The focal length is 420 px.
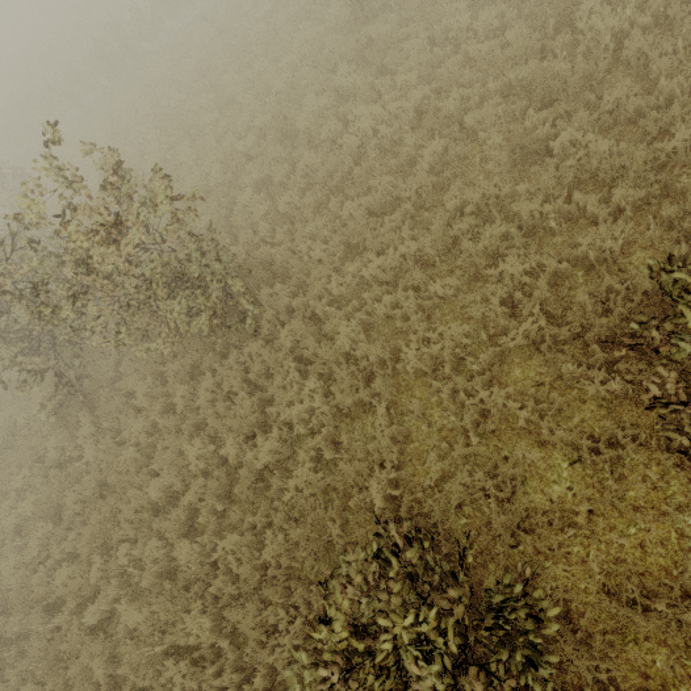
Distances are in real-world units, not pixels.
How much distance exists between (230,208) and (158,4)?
17.3 meters

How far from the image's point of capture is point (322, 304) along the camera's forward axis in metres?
7.33

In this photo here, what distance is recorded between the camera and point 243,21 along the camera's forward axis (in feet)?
48.0

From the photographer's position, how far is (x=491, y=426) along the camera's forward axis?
532 cm

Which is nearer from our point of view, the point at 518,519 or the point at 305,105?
the point at 518,519

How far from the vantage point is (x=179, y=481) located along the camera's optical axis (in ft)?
24.5

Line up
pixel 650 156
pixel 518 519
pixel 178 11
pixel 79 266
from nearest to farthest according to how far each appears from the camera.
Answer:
pixel 518 519 < pixel 650 156 < pixel 79 266 < pixel 178 11

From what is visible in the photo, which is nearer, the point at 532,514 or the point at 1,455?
the point at 532,514

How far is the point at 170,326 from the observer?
7.08 metres

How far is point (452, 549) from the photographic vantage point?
4.83 m

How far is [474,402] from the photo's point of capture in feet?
17.1

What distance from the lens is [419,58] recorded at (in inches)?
342

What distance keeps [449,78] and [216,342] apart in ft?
22.4

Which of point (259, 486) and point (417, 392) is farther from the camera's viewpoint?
point (259, 486)

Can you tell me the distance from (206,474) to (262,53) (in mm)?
12473

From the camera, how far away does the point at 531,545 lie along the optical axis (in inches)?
187

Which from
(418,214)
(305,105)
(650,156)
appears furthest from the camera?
(305,105)

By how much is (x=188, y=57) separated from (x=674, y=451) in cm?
1920

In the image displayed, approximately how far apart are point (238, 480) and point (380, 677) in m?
4.33

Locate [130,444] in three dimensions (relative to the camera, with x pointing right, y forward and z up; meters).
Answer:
(-4.53, 8.70, -2.08)

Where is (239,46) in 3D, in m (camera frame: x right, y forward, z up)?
(-3.49, 13.53, 9.81)

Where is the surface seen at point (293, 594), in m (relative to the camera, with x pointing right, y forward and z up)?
(-0.70, 5.60, -3.30)

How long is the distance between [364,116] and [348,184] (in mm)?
1975
